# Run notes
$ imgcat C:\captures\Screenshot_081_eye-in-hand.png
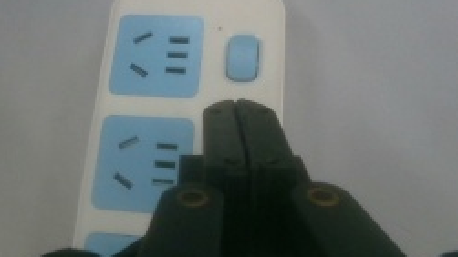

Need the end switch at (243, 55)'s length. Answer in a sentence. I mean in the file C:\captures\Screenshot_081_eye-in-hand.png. The estimated length of the end switch at (243, 55) is 1.8 centimetres.
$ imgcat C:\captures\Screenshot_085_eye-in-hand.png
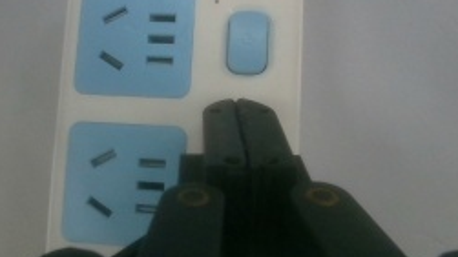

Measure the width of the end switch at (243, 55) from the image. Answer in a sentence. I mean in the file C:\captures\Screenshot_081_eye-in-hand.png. Measured across, the end switch at (243, 55) comes to 1.1 centimetres.
